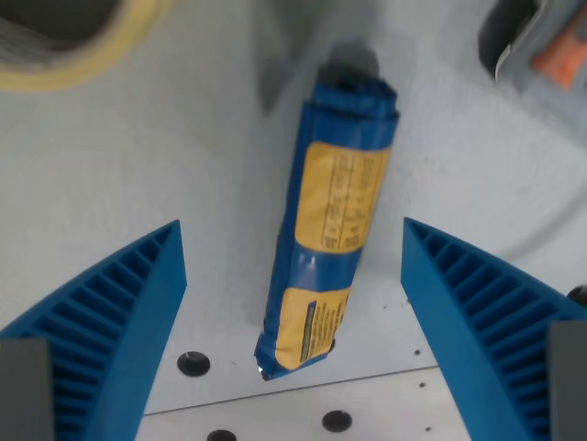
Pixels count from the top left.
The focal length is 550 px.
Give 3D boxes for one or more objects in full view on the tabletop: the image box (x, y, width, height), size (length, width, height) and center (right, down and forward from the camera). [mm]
blue wrapped snack bar: [255, 76, 144, 303]; [144, 37, 30]; [12, 7, 253] mm

